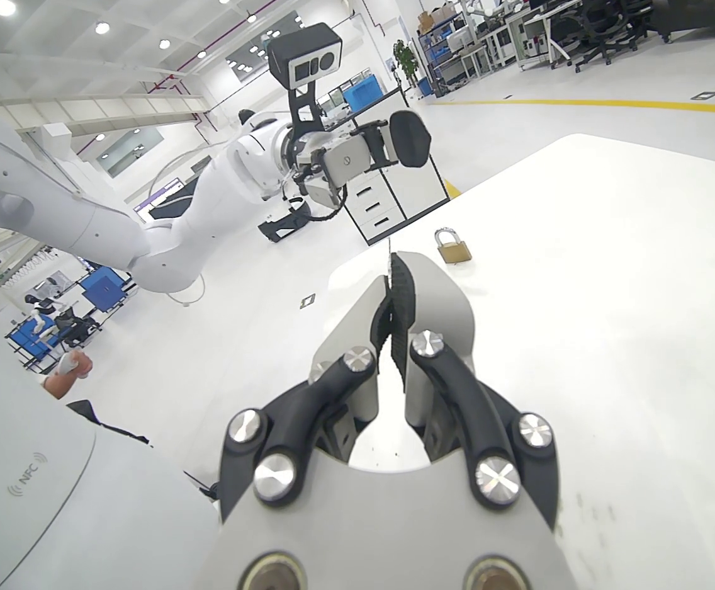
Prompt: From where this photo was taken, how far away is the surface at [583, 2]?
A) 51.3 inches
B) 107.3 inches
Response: B

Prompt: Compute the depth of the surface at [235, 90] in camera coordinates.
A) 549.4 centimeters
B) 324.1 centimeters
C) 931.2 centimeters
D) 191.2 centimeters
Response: A

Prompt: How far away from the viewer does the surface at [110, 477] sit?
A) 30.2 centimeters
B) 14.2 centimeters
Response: A

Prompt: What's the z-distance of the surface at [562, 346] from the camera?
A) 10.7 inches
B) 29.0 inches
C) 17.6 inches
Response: A

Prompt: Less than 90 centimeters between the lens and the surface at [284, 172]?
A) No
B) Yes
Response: B

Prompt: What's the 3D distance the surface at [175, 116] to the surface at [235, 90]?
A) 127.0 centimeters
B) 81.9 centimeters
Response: A

